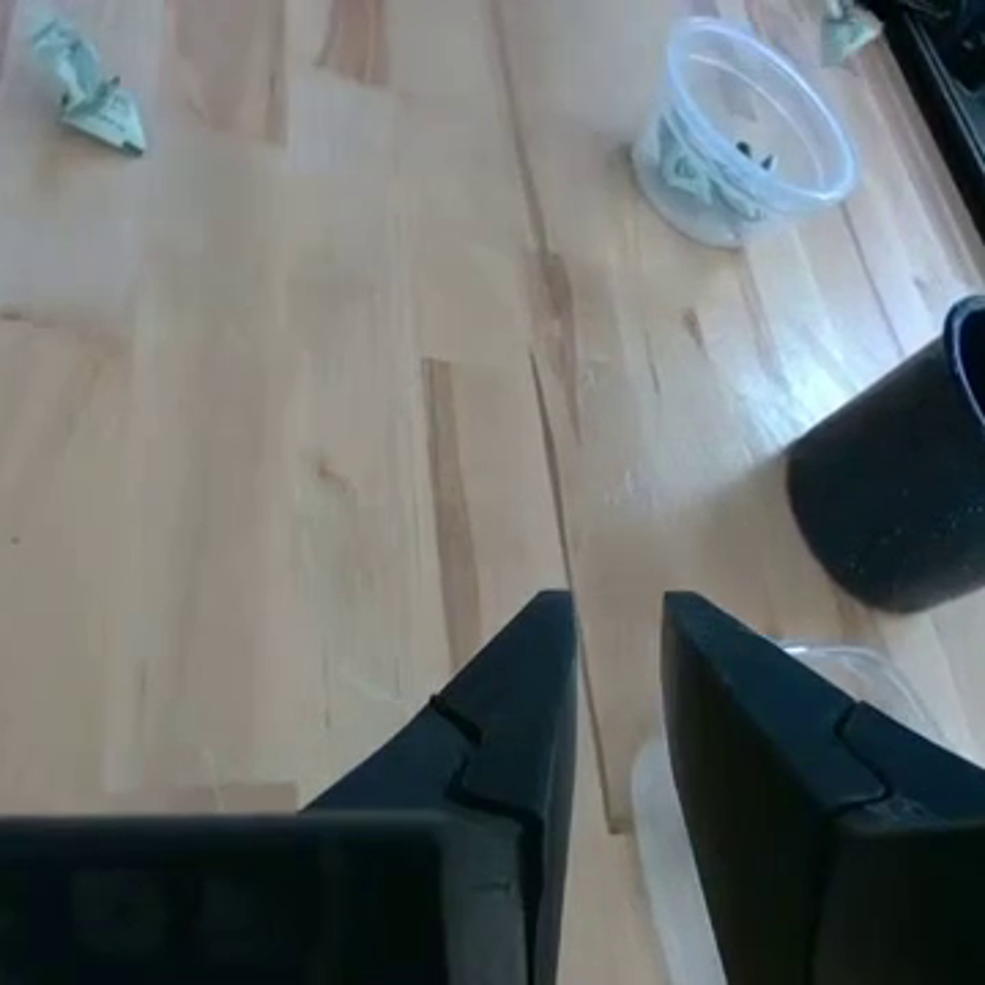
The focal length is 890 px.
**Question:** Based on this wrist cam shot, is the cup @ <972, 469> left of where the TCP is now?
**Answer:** no

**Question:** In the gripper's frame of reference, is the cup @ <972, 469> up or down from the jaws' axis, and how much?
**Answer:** down 1.6 in

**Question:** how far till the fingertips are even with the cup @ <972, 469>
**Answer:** ~7.0 in

